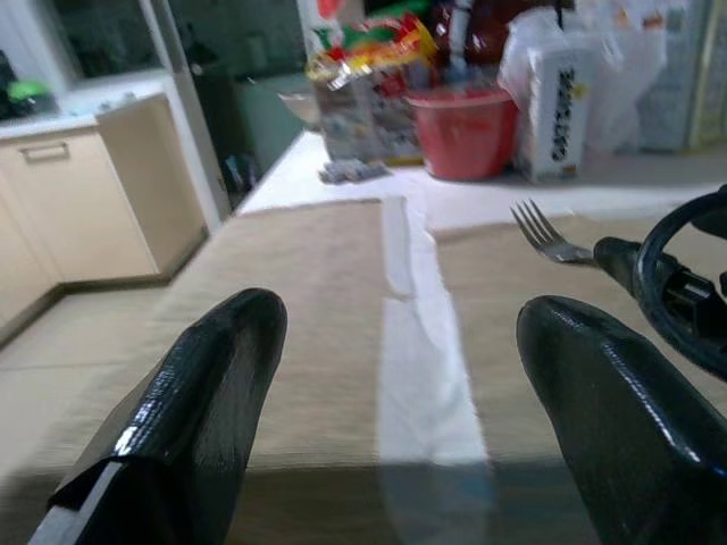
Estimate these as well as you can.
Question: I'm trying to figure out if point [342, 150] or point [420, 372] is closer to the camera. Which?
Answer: Point [420, 372].

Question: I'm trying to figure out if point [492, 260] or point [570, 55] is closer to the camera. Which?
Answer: Point [492, 260].

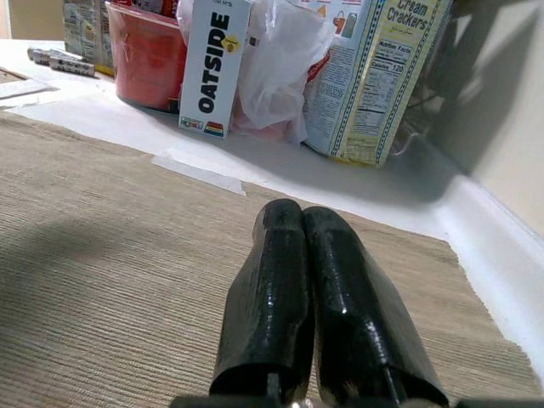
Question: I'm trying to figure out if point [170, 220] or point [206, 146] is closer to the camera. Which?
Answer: Point [170, 220].

